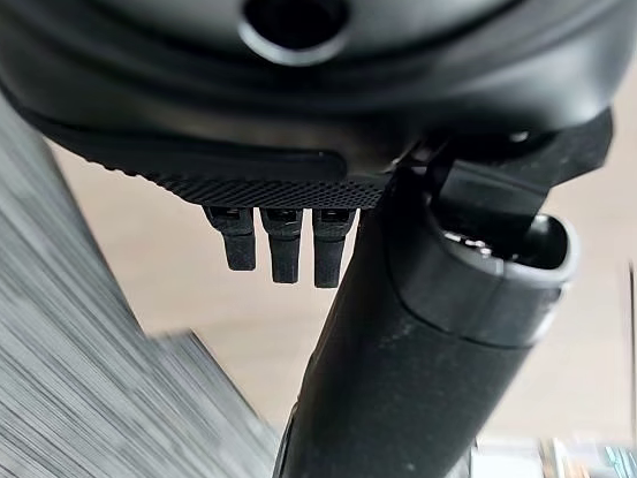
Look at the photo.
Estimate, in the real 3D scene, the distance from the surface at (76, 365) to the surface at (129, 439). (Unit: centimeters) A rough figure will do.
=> Approx. 20 centimeters
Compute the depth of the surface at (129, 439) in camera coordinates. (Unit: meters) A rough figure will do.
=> Approx. 0.72 meters
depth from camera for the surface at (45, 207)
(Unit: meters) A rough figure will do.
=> Approx. 0.64 meters
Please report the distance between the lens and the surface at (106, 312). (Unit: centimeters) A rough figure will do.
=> Approx. 71 centimeters
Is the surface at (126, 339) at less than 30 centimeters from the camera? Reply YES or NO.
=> NO
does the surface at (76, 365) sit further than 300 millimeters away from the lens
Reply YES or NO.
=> YES
